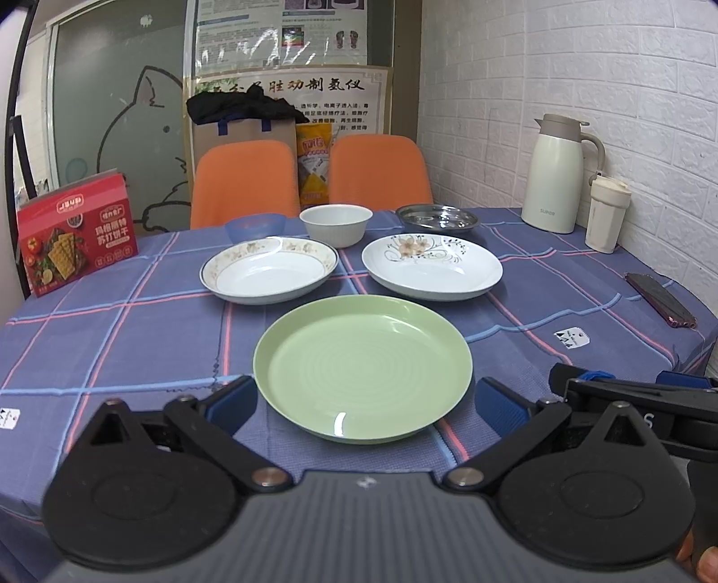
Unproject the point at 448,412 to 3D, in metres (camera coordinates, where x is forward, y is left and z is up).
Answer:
(0.233, -0.057, -0.084)

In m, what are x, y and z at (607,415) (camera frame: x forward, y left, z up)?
(0.074, -0.067, -0.033)

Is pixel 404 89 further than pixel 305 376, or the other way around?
pixel 404 89

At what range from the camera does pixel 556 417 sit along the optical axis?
79 mm

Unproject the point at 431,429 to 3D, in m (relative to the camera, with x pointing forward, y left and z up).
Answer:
(0.219, -0.042, -0.092)

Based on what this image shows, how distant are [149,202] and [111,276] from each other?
1159 mm

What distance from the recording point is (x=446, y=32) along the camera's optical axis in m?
0.981

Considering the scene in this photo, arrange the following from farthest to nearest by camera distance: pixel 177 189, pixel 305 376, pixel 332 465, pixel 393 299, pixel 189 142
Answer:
pixel 177 189 > pixel 189 142 > pixel 393 299 > pixel 305 376 > pixel 332 465

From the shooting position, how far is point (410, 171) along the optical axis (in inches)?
42.89

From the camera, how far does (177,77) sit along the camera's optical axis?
1.040 meters

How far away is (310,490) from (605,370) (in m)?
0.316

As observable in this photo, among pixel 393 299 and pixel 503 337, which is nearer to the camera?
pixel 503 337

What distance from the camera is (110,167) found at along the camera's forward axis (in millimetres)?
1128

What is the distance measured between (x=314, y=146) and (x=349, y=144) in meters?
0.332

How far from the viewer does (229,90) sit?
1.133 m

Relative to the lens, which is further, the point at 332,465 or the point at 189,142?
the point at 189,142

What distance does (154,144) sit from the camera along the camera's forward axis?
1.164 meters

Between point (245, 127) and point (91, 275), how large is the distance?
907mm

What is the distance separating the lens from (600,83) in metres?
0.481

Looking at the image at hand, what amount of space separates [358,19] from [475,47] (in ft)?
1.969

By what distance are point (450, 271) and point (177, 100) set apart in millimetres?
1431

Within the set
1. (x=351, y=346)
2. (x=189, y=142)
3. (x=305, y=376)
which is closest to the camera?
(x=305, y=376)

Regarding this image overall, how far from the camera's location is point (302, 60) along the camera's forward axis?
1.147 meters
